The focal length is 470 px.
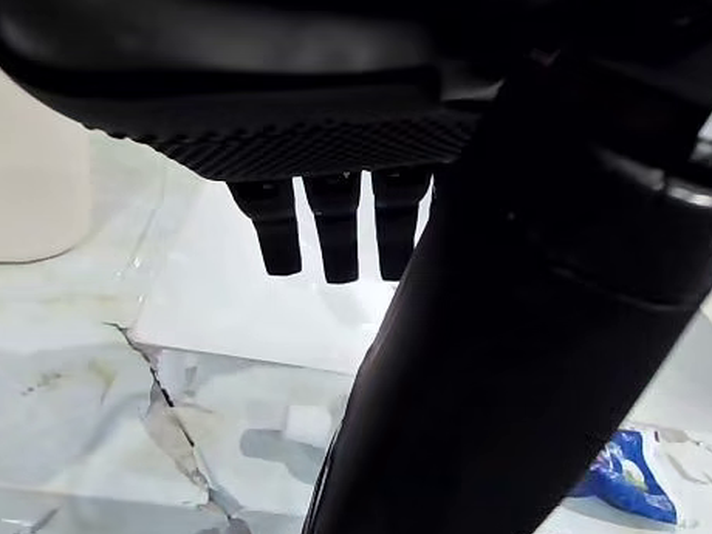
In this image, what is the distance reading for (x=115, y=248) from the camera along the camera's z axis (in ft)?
0.888

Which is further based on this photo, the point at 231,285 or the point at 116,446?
the point at 231,285

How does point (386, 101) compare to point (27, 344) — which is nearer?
point (386, 101)

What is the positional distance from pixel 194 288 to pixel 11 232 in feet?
0.282

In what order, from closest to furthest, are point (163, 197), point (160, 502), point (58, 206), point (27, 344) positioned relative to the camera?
point (160, 502) → point (27, 344) → point (58, 206) → point (163, 197)

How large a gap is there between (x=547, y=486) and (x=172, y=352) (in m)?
0.201

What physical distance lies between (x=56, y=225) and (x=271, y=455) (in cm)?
16.3

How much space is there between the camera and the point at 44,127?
23.1 centimetres

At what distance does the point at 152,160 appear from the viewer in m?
0.351

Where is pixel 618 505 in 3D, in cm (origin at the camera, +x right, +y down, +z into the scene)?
(12.8, 11.6, 21.2)

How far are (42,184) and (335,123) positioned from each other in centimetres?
22.9

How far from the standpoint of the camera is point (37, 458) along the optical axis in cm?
17.3

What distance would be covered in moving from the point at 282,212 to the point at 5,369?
0.480 feet

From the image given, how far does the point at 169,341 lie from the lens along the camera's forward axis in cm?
22.9

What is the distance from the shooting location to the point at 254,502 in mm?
179

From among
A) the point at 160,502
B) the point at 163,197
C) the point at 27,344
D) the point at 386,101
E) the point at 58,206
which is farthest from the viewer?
the point at 163,197

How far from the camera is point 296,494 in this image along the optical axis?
18.5cm

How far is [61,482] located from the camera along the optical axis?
0.555 ft

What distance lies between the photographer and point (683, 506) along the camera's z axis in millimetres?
224

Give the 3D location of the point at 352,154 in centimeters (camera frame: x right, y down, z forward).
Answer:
(0.0, -1.9, 7.9)

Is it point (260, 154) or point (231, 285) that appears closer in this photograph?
point (260, 154)

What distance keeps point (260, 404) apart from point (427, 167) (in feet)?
0.487

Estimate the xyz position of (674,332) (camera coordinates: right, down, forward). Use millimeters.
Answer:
(32, 6, 45)
